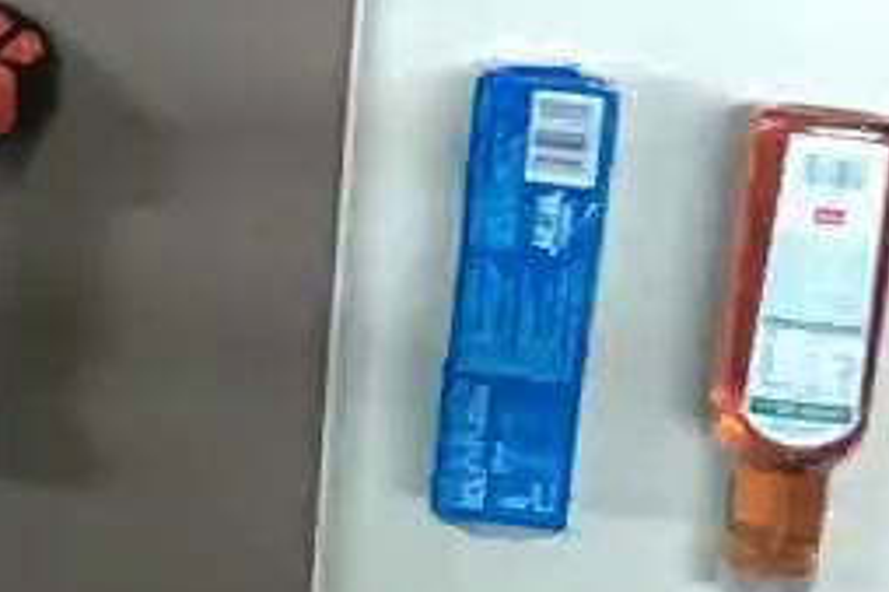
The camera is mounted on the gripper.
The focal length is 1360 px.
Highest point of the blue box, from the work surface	5.8 cm
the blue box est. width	5.3 cm
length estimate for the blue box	17.6 cm
